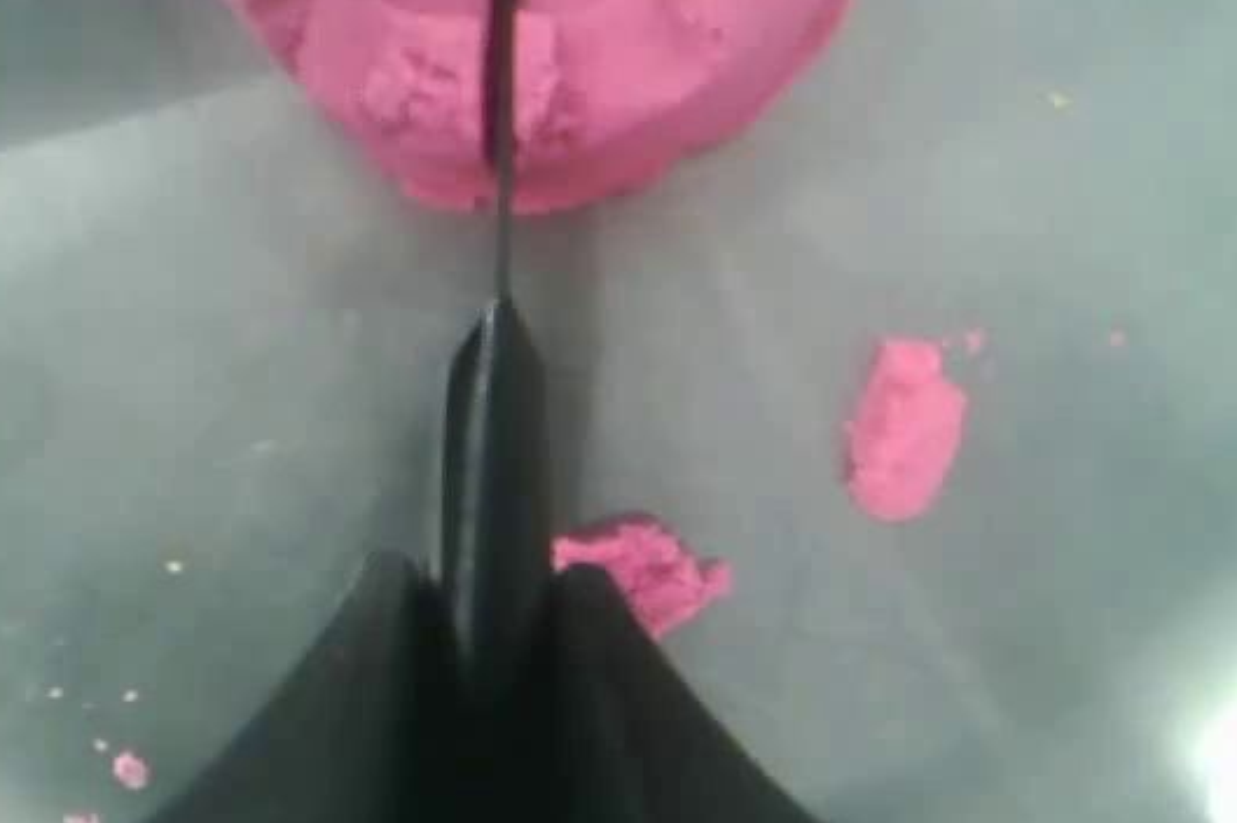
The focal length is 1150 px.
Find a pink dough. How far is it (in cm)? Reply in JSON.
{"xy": [910, 410], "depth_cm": 13.6}
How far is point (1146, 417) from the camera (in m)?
0.136
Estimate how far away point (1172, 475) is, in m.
0.136
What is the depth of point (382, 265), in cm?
13.5
